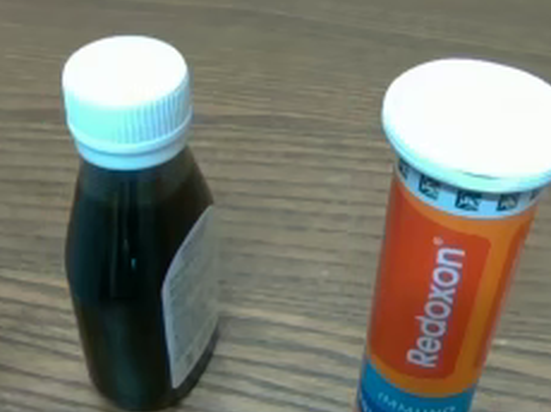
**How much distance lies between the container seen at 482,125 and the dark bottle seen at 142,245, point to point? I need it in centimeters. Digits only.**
10.1

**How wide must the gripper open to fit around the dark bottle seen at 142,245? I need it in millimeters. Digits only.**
39

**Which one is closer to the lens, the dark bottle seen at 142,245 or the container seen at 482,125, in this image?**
container

